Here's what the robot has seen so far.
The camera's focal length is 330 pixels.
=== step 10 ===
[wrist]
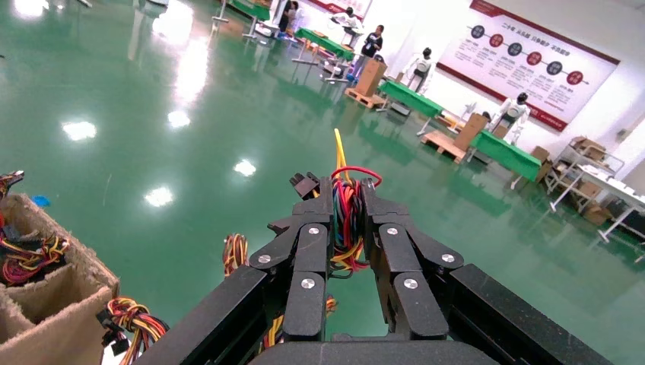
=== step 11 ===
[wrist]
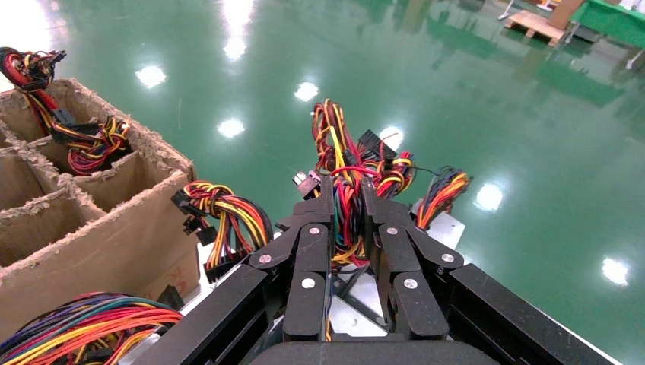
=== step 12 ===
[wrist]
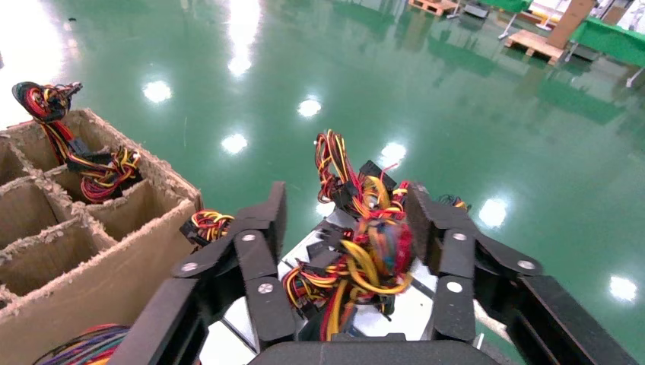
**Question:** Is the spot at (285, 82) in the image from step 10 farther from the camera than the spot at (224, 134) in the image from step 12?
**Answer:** Yes

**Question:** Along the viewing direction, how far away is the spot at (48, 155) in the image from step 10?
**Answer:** About 6.8 ft

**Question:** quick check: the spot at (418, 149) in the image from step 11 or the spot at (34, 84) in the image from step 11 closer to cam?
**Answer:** The spot at (34, 84) in the image from step 11

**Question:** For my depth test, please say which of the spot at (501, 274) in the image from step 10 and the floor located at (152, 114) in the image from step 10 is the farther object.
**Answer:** The spot at (501, 274) in the image from step 10

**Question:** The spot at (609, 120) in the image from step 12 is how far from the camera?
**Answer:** About 13.7 ft

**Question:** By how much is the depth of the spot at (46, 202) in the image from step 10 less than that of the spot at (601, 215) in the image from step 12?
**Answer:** 2.7 ft

